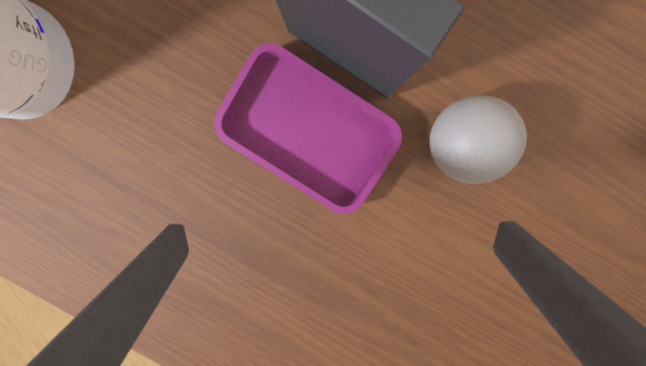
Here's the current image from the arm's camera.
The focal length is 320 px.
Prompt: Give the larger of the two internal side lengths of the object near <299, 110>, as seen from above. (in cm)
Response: 7.7cm

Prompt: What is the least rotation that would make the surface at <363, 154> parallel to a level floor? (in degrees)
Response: 0 degrees

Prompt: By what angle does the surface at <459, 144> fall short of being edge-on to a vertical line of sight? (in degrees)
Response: 50 degrees

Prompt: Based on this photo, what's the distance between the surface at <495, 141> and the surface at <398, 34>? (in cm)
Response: 6.6cm

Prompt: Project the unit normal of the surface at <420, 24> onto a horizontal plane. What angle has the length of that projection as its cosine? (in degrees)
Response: 90 degrees

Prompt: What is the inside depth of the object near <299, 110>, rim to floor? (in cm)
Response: 1.1cm

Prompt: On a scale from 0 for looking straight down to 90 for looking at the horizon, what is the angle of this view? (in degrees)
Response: 7 degrees

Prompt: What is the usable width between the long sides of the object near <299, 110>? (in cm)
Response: 4.7cm

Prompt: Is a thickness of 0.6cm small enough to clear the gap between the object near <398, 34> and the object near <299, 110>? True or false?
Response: True

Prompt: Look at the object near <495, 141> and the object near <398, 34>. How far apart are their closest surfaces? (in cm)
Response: 2.4cm

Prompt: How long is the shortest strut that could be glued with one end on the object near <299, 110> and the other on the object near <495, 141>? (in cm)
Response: 1.3cm

